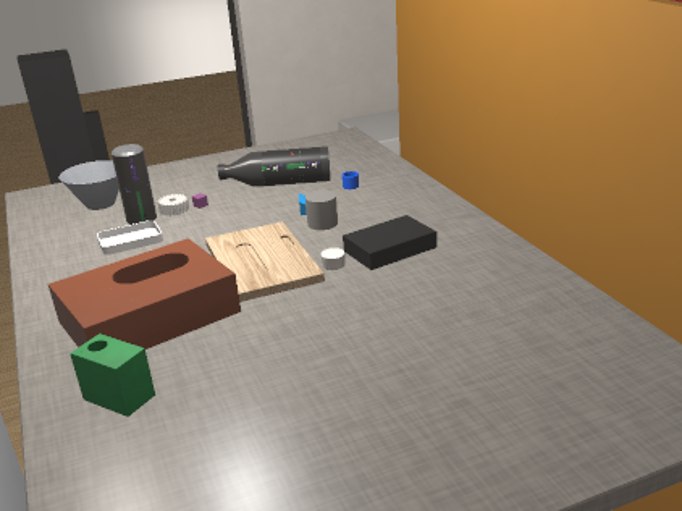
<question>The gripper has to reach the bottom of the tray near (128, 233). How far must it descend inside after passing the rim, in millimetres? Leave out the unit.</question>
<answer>13</answer>
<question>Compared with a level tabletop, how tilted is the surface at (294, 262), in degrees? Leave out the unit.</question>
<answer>0</answer>
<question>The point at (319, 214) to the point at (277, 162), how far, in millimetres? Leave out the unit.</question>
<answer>212</answer>
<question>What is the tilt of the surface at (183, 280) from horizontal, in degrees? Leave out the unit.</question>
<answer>0</answer>
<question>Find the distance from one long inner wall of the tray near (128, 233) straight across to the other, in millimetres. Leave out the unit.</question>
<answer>63</answer>
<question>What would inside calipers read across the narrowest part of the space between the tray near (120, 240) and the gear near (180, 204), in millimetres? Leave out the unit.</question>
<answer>51</answer>
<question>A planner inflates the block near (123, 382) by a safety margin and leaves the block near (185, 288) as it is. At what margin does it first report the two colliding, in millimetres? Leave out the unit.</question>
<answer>34</answer>
